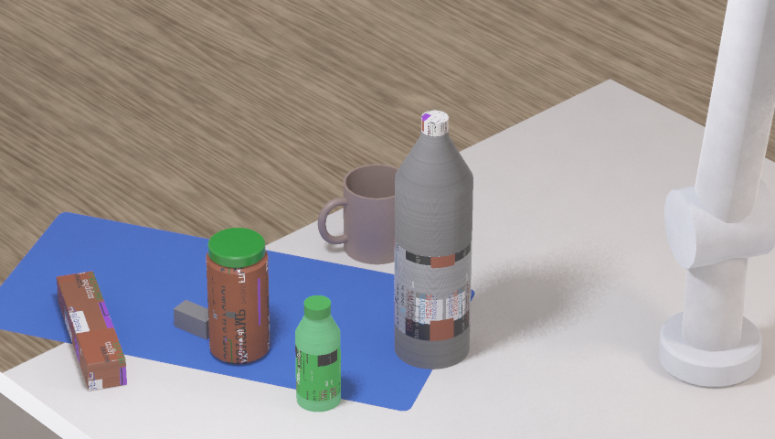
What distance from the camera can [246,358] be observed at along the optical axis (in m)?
3.256

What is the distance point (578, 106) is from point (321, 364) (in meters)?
0.761

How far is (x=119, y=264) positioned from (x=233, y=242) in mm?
278

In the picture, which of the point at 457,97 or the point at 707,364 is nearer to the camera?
the point at 707,364

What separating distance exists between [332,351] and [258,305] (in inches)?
4.89

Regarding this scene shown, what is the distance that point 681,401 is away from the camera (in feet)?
10.528

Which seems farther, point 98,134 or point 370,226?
point 98,134

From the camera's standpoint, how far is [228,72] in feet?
17.784

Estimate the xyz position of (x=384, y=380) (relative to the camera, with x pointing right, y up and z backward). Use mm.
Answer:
(-4, -185, -3240)

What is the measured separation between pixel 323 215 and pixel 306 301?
0.289 m

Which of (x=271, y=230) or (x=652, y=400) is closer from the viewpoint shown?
(x=652, y=400)

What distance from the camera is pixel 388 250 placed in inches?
135.25

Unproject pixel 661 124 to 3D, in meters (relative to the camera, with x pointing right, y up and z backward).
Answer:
(0.361, 0.125, -3.726)

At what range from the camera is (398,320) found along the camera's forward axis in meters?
3.250

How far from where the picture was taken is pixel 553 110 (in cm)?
375.7

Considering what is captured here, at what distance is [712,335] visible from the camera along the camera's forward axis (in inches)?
126.66

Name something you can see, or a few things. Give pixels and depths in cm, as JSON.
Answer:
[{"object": "jar", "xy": [238, 295], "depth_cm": 320.8}, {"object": "bottle", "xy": [433, 250], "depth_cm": 317.1}]

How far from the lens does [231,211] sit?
16.413ft
